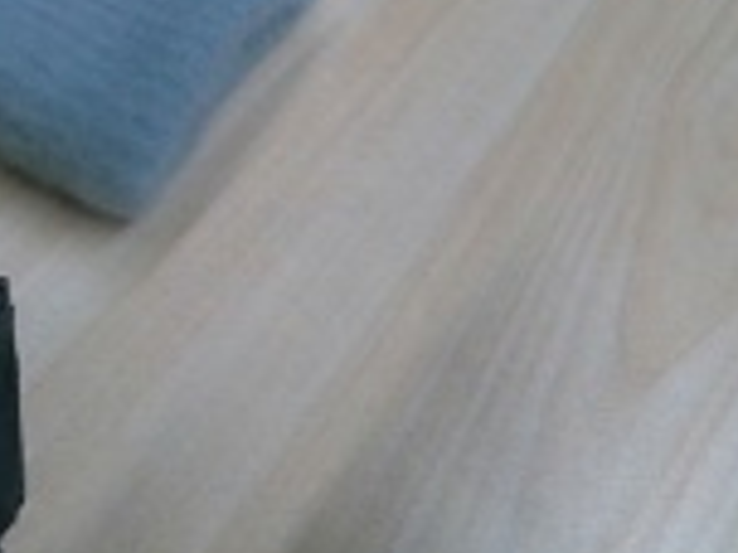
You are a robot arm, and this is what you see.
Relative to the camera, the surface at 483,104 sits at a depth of 175 mm.
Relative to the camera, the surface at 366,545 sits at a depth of 134 mm.
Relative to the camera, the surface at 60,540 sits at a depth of 123 mm.
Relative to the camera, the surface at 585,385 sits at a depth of 155 mm.
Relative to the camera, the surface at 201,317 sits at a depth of 142 mm.
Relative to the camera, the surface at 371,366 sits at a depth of 146 mm.
